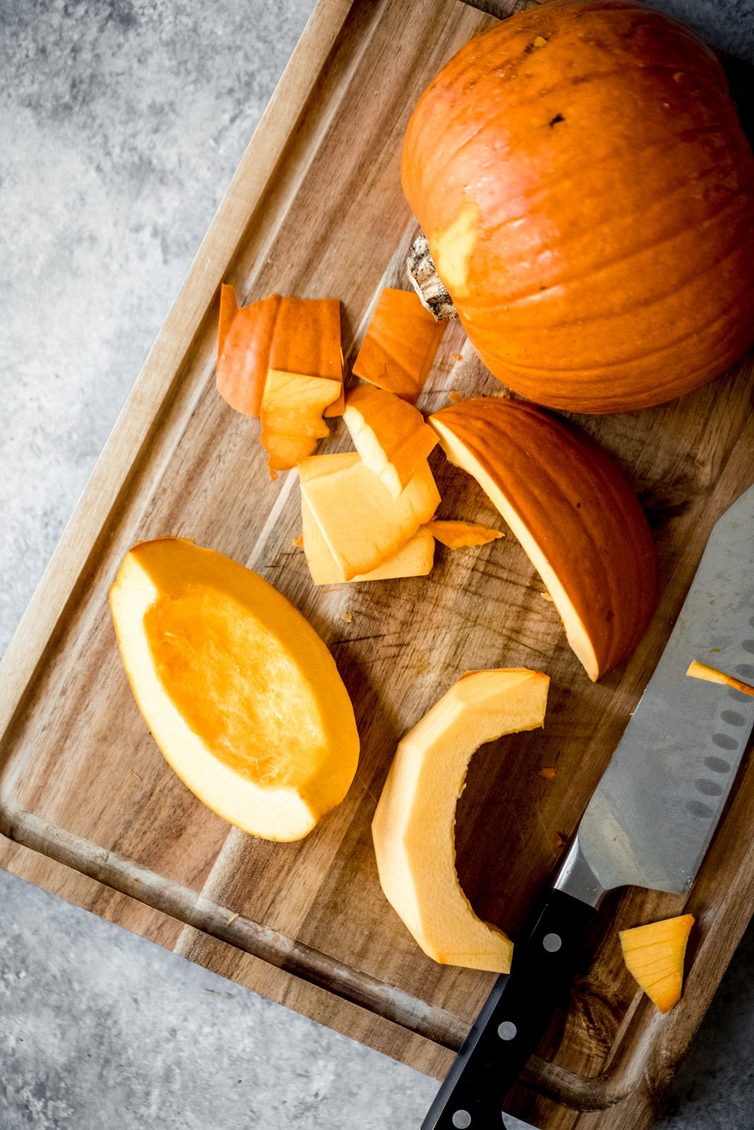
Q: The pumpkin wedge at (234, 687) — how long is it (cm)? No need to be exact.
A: 14
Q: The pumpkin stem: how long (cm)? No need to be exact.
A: 4
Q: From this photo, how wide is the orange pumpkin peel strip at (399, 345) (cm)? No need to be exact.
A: 3
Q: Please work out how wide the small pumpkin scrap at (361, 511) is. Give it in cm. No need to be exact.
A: 5
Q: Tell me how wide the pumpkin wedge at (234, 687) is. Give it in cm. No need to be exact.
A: 8
